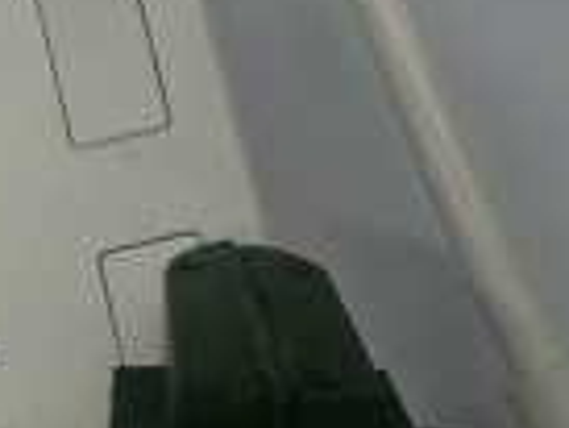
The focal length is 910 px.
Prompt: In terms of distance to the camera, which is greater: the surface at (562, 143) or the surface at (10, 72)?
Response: The surface at (562, 143)

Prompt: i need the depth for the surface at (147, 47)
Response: 12 cm

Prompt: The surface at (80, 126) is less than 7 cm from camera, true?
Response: No

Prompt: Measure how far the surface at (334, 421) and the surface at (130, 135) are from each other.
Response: 6 cm

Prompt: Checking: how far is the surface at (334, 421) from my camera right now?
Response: 8 cm

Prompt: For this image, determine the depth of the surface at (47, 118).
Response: 12 cm

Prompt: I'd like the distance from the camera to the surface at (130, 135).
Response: 12 cm

